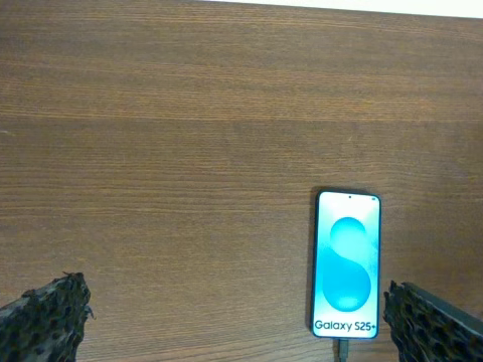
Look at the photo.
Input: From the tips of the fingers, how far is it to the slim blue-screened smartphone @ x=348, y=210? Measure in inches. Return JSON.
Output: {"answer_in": 12}
